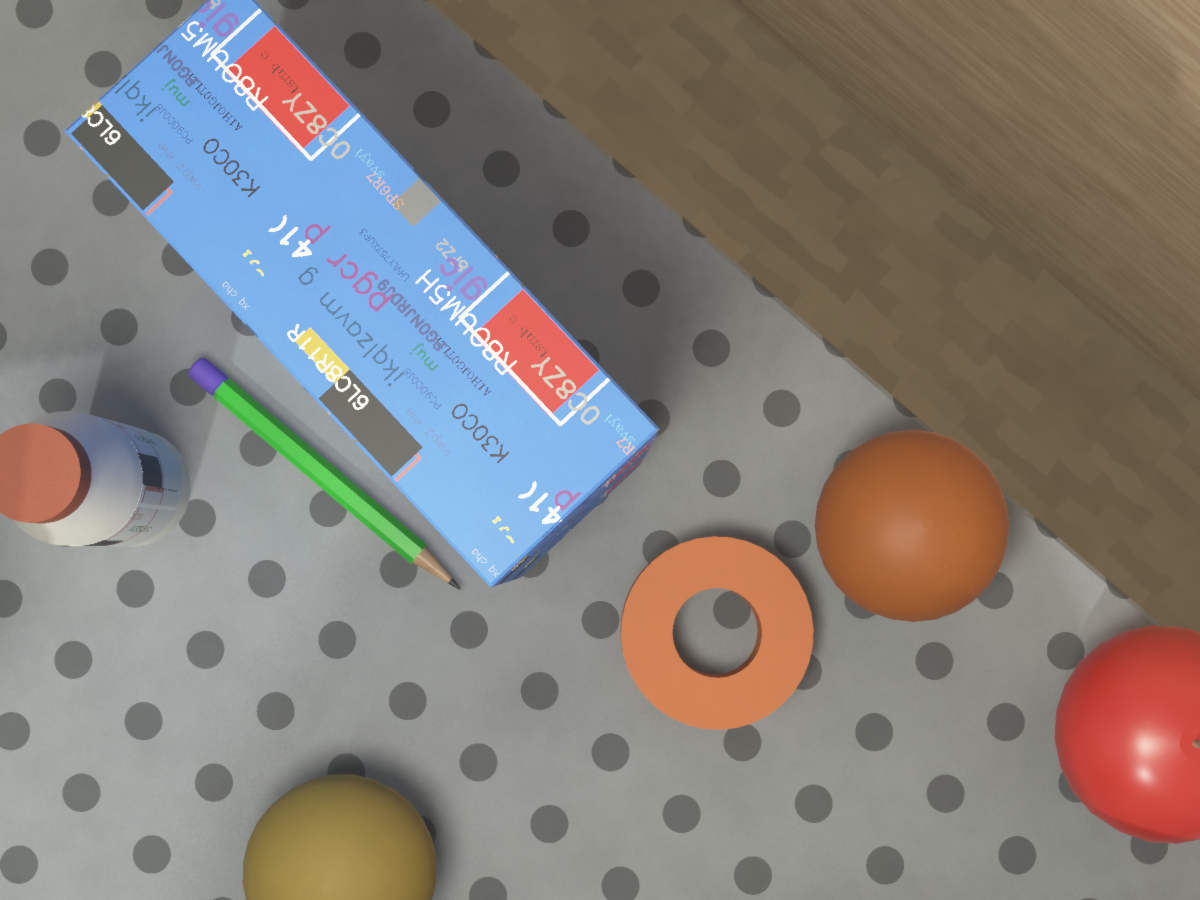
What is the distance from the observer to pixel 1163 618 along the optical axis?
1362 millimetres

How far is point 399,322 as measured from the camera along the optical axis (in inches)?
19.74

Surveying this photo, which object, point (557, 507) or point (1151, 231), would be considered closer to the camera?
point (557, 507)

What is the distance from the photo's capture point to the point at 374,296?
0.502 meters

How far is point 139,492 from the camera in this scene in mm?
625

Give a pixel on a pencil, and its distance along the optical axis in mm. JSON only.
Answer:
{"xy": [317, 468], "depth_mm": 695}

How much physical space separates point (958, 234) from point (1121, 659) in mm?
766

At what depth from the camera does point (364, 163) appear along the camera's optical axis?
19.83 inches

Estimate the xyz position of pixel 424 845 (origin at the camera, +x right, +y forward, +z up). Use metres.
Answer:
(-0.060, 0.653, -0.135)

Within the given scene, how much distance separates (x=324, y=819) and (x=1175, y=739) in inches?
11.17

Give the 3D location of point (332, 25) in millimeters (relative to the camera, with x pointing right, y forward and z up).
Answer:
(-100, 713, 158)

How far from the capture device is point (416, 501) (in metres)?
0.499

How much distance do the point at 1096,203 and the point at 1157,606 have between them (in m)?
0.333

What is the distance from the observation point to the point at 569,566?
0.702 m

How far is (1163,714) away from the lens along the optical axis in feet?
2.076

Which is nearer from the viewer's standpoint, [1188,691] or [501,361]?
[501,361]

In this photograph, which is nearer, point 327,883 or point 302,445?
point 327,883

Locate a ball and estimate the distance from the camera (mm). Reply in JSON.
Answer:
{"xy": [912, 525], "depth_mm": 636}

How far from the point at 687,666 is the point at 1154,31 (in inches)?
17.19
